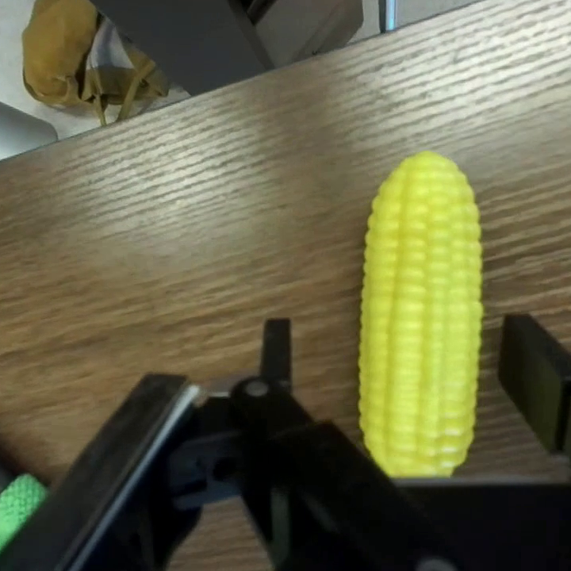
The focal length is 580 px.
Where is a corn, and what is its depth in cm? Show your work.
Pixel: (421, 309)
Edges: (360, 311), (483, 317)
Size in pixels = √((483 − 360)² + (317 − 311)²) = 123 px
True size ≈ 3.7 cm
Distance = focal length × true size ÷ size in pixels = 580 × 3.7 ÷ 123 = 17.4 cm
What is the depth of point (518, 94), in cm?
18.7
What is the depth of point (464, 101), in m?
0.190
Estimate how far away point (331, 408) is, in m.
0.201
